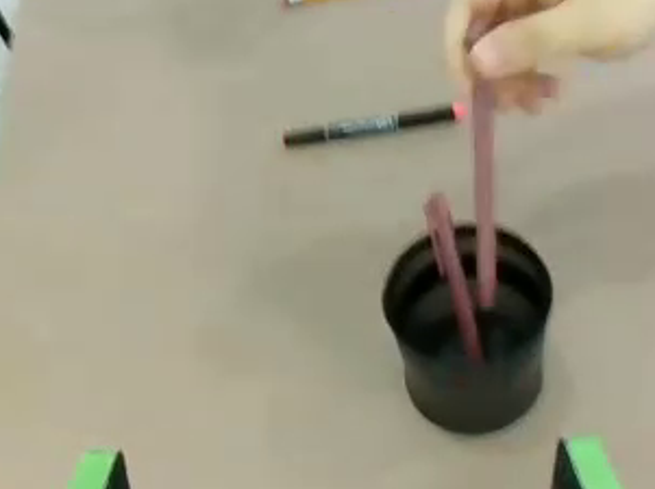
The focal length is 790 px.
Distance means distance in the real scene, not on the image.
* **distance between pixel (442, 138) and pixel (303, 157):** 4.0 inches.
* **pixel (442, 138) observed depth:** 22.1 inches.
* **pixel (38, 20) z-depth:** 29.4 inches.
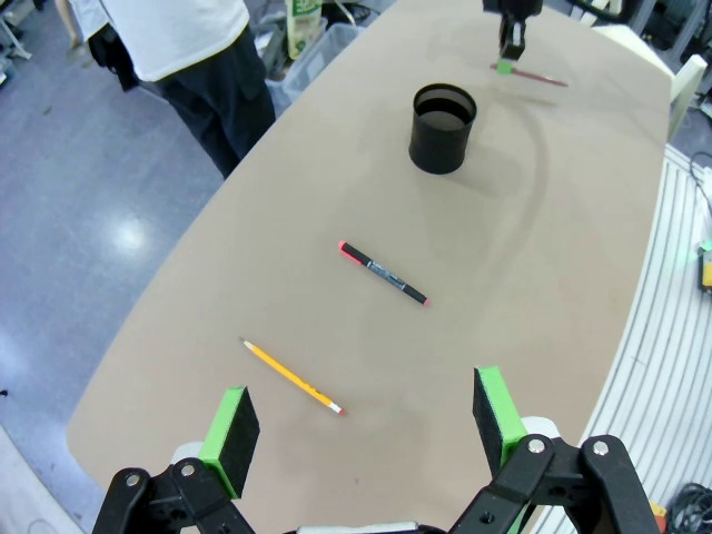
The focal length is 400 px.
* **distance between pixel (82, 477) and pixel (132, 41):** 66.1 inches.
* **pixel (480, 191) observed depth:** 21.4 inches.
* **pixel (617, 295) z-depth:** 19.0 inches.
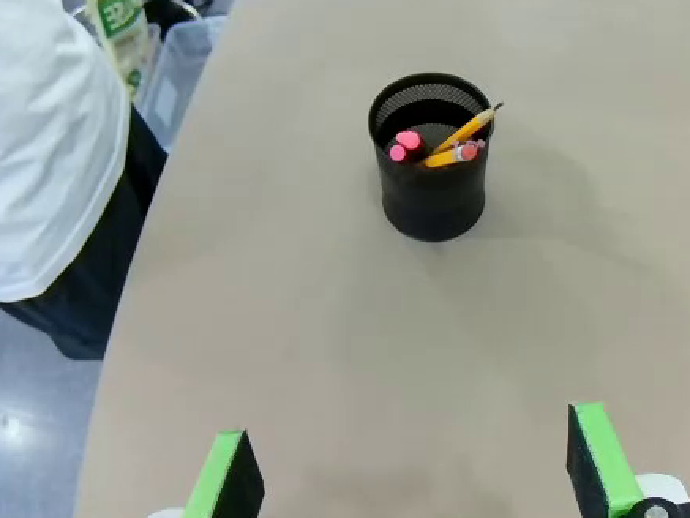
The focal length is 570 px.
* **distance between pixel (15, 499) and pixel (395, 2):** 63.7 inches.
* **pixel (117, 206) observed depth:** 25.9 inches.
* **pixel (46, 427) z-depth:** 57.0 inches.
